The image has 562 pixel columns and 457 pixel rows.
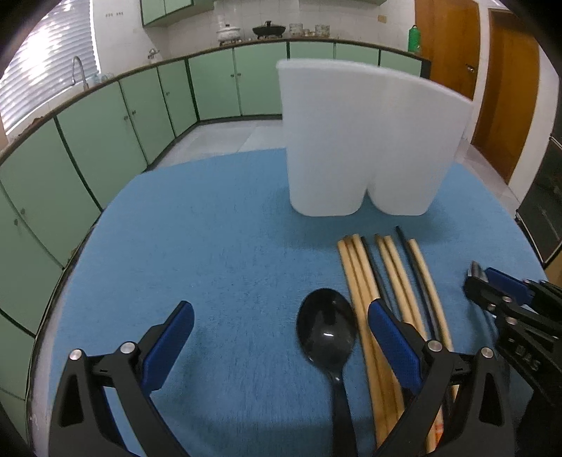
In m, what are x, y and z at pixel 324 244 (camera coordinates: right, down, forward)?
(0.033, 0.004, 0.162)

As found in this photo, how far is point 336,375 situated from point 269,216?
0.134 metres

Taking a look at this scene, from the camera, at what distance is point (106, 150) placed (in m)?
0.875

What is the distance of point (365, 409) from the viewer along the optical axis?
0.280 feet

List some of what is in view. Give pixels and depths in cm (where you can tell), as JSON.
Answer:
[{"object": "blue cloth", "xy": [210, 246], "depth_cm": 16.7}, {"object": "tap", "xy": [82, 73]}]

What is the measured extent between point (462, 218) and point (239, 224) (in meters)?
0.236

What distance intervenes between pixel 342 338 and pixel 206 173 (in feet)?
0.739

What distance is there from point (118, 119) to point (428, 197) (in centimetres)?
149.8

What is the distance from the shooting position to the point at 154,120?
1.211 metres

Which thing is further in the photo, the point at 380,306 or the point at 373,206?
the point at 373,206

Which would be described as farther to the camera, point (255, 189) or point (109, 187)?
point (109, 187)

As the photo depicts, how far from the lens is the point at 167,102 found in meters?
1.298

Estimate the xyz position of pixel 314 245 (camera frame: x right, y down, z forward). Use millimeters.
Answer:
(26, 5, 163)

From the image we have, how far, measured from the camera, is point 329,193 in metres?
0.161

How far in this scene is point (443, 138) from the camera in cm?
11.1

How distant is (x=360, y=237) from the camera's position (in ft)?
0.533

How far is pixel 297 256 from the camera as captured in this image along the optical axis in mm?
157

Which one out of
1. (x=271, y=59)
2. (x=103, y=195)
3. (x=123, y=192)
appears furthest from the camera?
(x=271, y=59)
